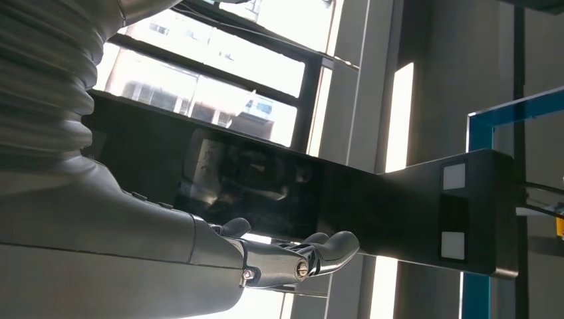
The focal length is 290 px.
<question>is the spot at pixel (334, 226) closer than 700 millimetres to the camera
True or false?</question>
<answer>True</answer>
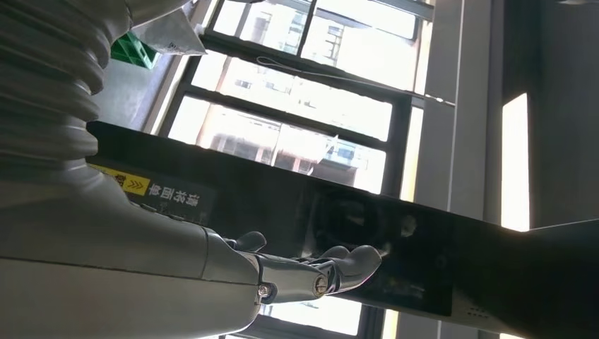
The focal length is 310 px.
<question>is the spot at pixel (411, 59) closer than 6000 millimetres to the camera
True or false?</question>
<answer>True</answer>
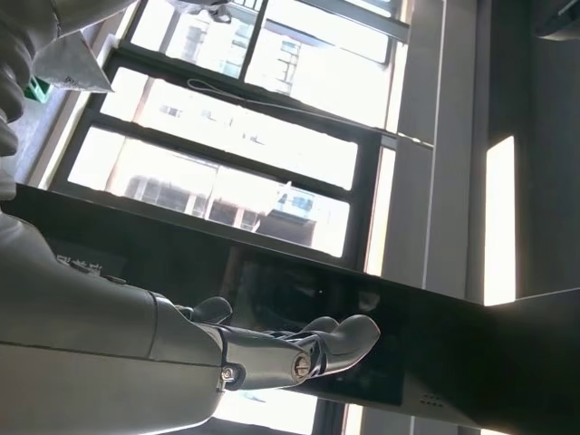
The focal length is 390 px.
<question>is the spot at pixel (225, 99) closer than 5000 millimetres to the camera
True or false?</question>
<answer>True</answer>
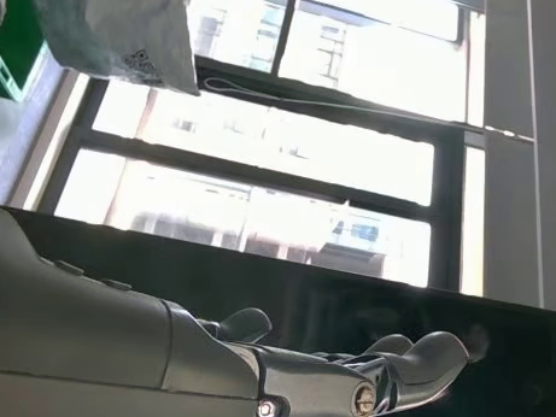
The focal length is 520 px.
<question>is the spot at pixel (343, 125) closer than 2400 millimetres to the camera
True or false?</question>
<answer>False</answer>
